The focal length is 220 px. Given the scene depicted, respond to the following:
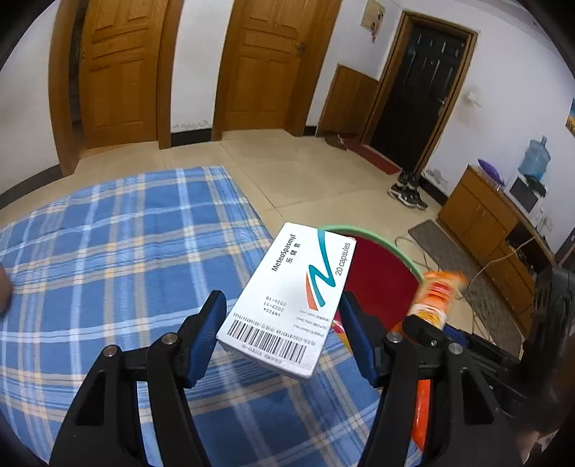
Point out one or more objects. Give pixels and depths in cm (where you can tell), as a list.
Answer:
- white medicine box (289, 302): 10.5 cm
- blue plaid table (119, 252): 20.5 cm
- cabinet (489, 223)

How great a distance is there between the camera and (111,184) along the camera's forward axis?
267mm

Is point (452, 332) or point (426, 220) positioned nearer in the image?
point (452, 332)

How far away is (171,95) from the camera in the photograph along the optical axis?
1.211 m

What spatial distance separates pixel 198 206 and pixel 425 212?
1936mm

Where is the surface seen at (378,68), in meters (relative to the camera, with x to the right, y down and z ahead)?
(1.110, -2.012, 1.872)

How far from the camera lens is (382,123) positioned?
7.756ft

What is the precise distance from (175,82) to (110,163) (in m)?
0.779

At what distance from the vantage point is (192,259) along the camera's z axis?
228 mm

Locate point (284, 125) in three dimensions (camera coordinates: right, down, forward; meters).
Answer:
(-0.003, -1.228, 2.218)

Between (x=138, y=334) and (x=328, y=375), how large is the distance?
6.97 inches

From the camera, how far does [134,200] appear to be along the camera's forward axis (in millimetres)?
265

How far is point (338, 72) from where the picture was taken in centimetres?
172.9

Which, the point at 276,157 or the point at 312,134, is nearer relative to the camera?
the point at 276,157

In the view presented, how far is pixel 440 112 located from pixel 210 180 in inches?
100.43

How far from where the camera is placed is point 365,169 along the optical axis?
6.454ft

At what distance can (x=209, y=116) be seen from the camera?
152.0 centimetres
